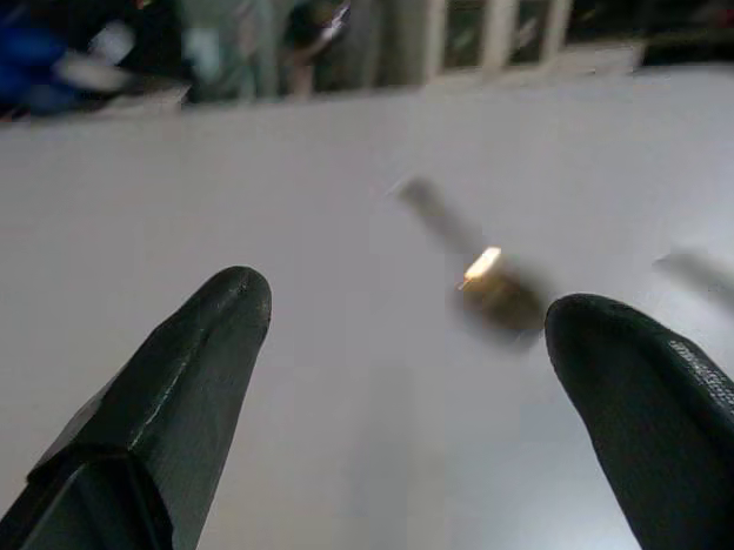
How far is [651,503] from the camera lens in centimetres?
7.1

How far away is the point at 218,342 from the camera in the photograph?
7.8 cm

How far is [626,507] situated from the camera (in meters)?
0.078

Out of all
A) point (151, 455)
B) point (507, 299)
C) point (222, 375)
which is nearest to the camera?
point (151, 455)

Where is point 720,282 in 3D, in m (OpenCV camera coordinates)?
(0.206, 0.004, 0.274)

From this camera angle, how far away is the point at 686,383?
0.216ft

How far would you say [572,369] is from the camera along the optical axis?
96 millimetres

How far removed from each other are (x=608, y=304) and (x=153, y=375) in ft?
0.257

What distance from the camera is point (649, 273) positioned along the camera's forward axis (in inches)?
11.14

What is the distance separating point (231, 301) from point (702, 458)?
0.248 feet

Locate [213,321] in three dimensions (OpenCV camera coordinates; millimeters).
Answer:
(-25, 8, 79)

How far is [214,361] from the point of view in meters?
0.075

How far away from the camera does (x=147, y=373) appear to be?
6.5 centimetres

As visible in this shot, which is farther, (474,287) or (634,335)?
(474,287)

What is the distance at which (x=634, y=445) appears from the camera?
75mm

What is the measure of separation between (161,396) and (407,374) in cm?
15.3

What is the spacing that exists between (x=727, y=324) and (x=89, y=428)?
0.287 meters

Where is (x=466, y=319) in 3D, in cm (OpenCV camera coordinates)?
(5.1, 2.3, 24.3)

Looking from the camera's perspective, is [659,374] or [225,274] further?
[225,274]

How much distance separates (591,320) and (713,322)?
207 millimetres

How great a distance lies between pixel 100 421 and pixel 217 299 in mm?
30

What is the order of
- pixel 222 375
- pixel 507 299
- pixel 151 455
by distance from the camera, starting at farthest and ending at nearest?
pixel 507 299
pixel 222 375
pixel 151 455

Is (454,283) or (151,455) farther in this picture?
(454,283)
